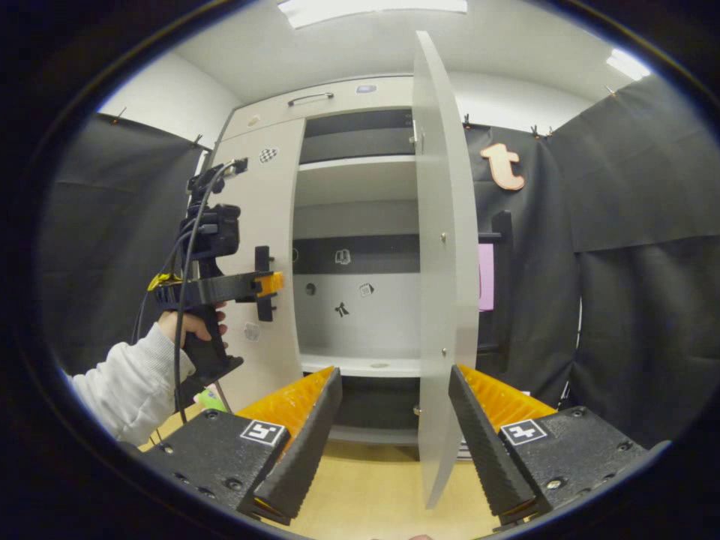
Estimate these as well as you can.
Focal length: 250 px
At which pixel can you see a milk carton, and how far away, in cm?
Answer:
can't see any milk carton
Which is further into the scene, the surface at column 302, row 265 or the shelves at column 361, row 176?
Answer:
surface at column 302, row 265
